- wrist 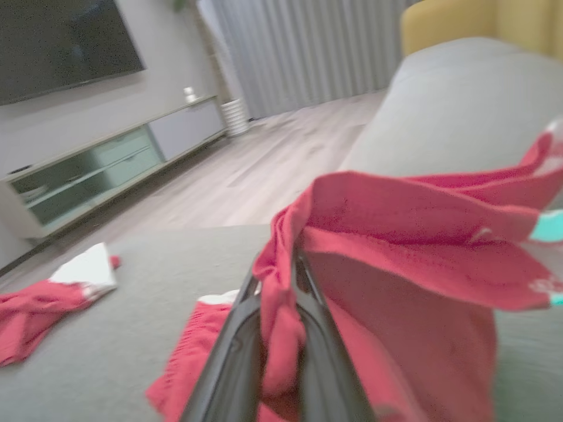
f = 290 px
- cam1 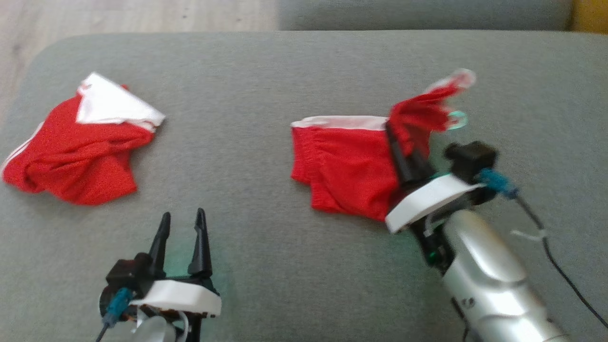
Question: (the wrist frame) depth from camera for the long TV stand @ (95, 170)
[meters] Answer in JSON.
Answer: {"estimate_m": 1.93}

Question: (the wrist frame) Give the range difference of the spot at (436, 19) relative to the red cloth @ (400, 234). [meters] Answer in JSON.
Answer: {"estimate_m": 2.04}

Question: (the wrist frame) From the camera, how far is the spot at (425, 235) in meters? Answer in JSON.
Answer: {"estimate_m": 0.12}

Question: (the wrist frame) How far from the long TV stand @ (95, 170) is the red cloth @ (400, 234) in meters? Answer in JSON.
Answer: {"estimate_m": 2.24}

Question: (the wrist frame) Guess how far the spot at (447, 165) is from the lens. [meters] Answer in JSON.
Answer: {"estimate_m": 0.46}

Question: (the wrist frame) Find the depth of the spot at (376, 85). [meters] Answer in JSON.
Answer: {"estimate_m": 3.34}

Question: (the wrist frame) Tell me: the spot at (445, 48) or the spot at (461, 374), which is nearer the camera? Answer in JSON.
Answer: {"estimate": "spot at (461, 374)"}

